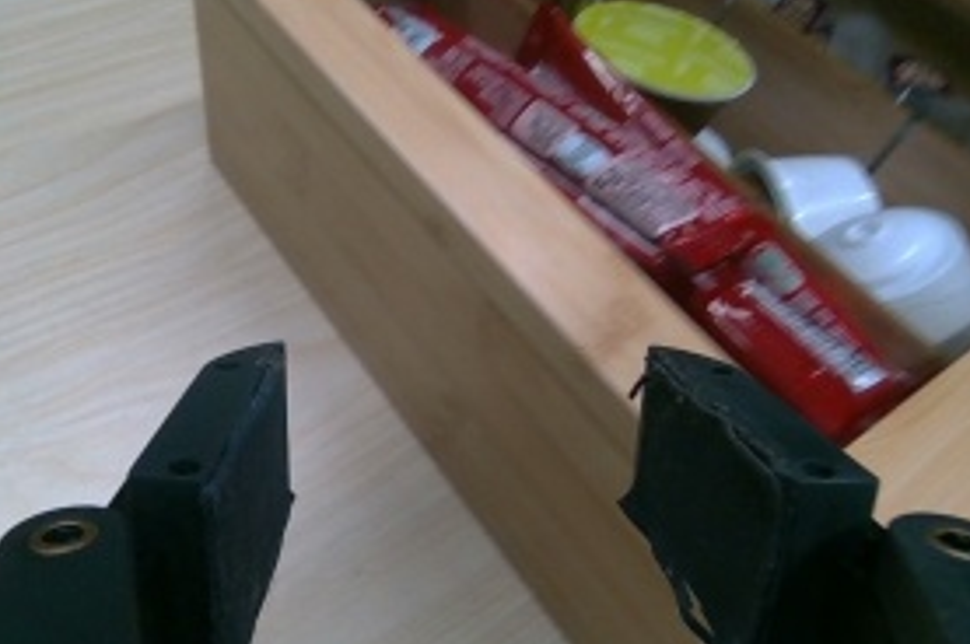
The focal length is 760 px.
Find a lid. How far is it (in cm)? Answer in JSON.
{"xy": [674, 54], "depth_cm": 21.4}
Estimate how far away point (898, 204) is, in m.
0.225
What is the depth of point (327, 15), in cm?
18.9
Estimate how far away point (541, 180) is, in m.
0.163
